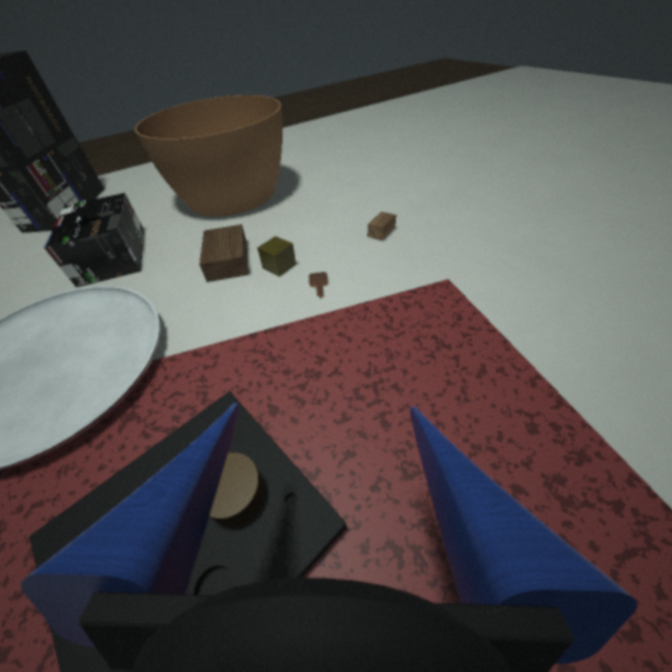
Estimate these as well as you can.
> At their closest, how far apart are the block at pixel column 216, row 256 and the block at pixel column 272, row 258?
Approx. 1.7 centimeters.
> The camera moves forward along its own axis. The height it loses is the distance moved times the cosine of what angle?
Approx. 42 deg.
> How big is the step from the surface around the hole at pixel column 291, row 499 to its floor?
Approx. 0.5 centimeters.
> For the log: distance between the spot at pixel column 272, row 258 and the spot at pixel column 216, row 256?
Approx. 6.5 centimeters.
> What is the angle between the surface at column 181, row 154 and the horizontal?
Approx. 85 deg.
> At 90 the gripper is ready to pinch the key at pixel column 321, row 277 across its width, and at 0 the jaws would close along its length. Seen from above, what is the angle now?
Approx. 85 deg.
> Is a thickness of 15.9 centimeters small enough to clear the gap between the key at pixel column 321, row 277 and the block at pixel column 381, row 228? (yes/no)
No.
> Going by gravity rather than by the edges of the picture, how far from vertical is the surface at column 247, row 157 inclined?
Approx. 10 deg.
